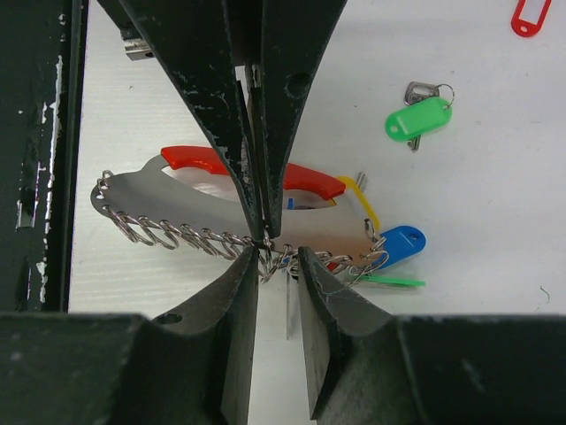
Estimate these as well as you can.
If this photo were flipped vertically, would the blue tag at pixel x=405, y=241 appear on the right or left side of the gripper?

right

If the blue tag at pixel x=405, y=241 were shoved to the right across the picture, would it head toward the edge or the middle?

the edge

